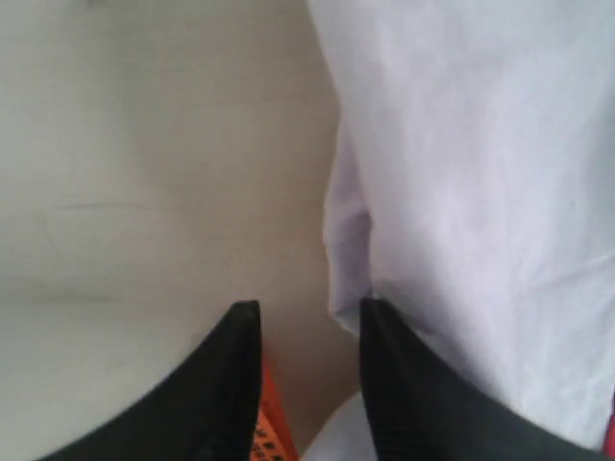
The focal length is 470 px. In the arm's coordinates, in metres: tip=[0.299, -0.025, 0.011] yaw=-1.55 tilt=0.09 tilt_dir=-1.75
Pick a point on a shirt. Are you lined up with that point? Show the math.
Shirt: at (480, 173)
Going straight down, the gripper lands at: (303, 276)
Gap right in the image ~ 0.050 m
Gap up in the image ~ 0.034 m
Image right, in the arm's axes = (cos(yaw), sin(yaw)) = (cos(-1.55), sin(-1.55)) = (0.021, -1.000)
Image up, in the arm's axes = (-sin(yaw), cos(yaw)) = (1.000, 0.021)
Move = gap right * image right + gap up * image up = 0.050 * (0.021, -1.000) + 0.034 * (1.000, 0.021) = (0.035, -0.049) m
Goal = tip + move = (0.299, -0.025) + (0.035, -0.049) = (0.334, -0.074) m
Length of the move = sqrt(0.035**2 + (-0.049)**2) = 0.060 m
Lined up (within 0.02 m)? 0.060 >= 0.02, so no
